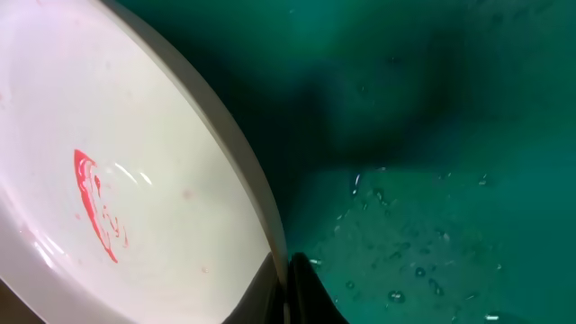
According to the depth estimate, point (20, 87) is 117mm from the camera.
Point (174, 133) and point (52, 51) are 55mm apart.
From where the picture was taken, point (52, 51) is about 101mm away.
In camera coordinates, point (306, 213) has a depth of 135mm.
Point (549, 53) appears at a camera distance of 84mm.
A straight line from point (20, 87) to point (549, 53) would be 187mm long.
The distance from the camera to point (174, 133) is 94mm.
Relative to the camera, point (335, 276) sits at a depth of 141mm.
